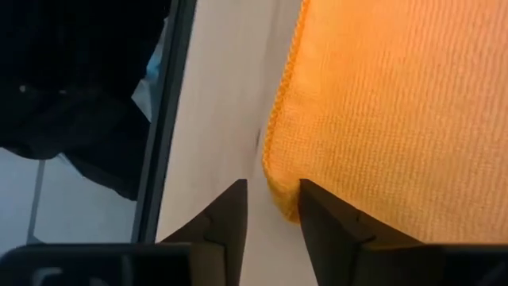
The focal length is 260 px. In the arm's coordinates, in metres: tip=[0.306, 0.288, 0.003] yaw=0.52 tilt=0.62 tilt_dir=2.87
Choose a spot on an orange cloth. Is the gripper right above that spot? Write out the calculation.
Orange cloth: pixel (389, 127)
Spot straight below the gripper: (277, 188)
Error right in the picture: about 0.043 m
Error up in the picture: about 0.024 m
Picture right, in the arm's axes = (cos(yaw), sin(yaw)) = (cos(0.52), sin(0.52)) = (0.868, 0.497)
Picture up, in the arm's axes = (-sin(yaw), cos(yaw)) = (-0.497, 0.868)
Move = error right * picture right + error up * picture up = 0.043 * (0.868, 0.497) + 0.024 * (-0.497, 0.868) = (0.025, 0.042) m
Target = tip + move = (0.306, 0.288) + (0.025, 0.042) = (0.331, 0.330) m
Length of the move = sqrt(0.025^2 + 0.042^2) = 0.049 m
Lined up (within 0.02 m)? 0.049 >= 0.02, so no
